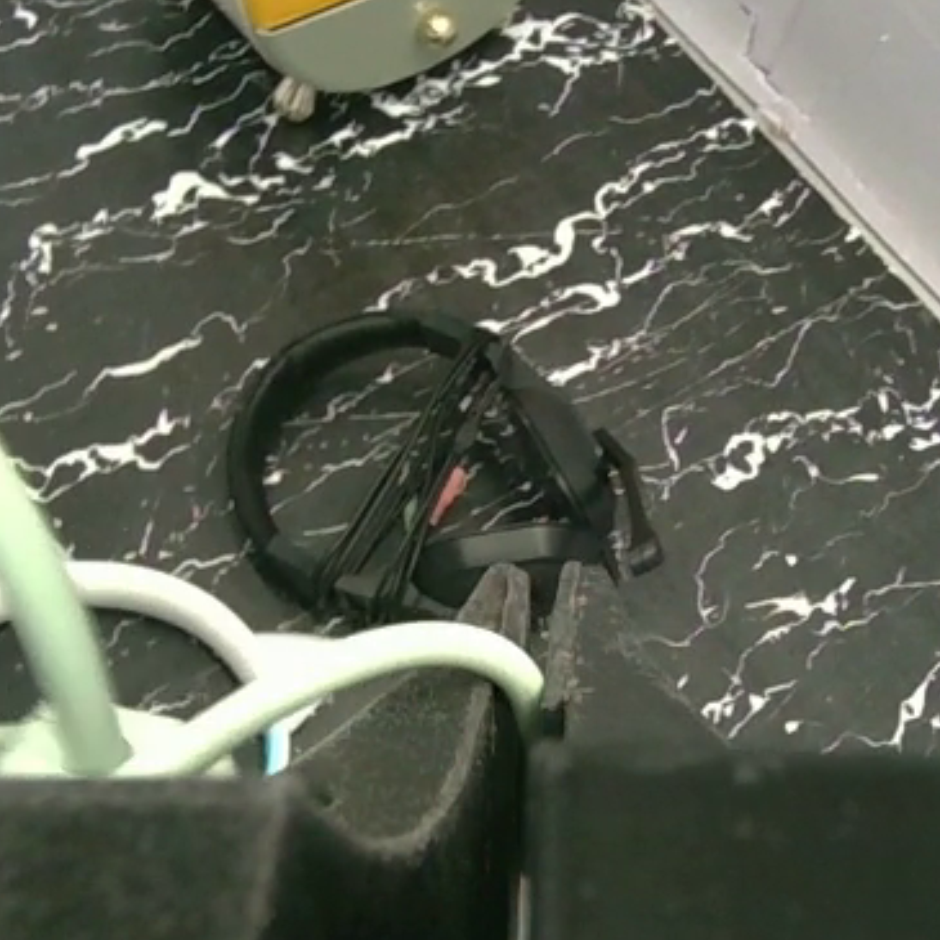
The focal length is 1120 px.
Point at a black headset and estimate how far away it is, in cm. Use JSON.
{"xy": [408, 588], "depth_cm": 50.5}
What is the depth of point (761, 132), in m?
0.745
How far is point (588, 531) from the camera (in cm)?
52.0
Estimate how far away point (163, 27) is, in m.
0.681
